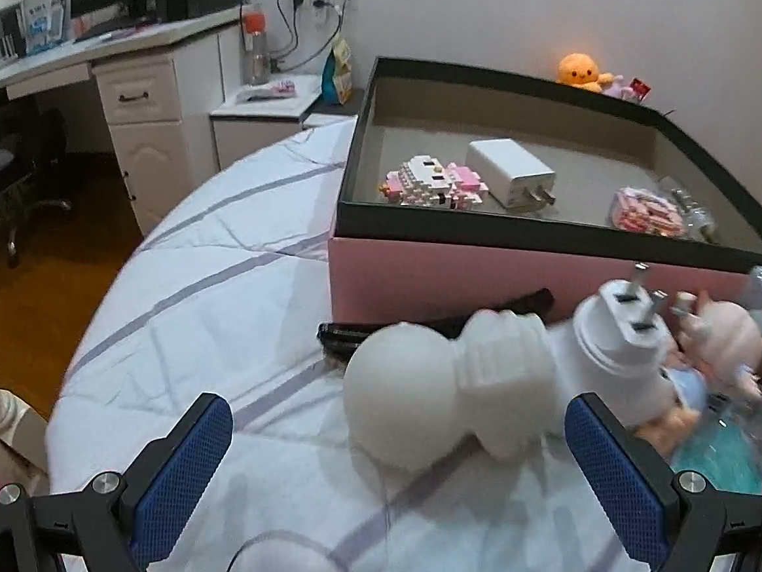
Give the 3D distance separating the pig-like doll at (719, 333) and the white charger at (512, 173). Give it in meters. roughly 0.149 meters
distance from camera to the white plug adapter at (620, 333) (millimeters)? roughly 115 millimeters
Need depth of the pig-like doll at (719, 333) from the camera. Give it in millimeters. roughly 126 millimeters
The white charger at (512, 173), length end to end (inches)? roughly 2.6 inches
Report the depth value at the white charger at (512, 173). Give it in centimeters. roughly 22.9 centimeters
